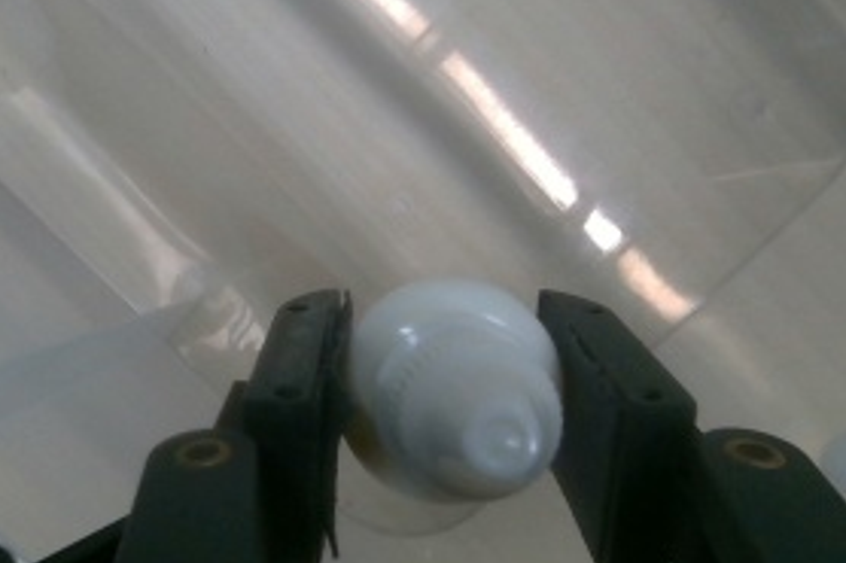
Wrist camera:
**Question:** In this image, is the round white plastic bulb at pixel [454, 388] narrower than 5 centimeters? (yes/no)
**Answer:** Yes.

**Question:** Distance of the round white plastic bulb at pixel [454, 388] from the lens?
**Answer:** It's 7.7 centimeters away.

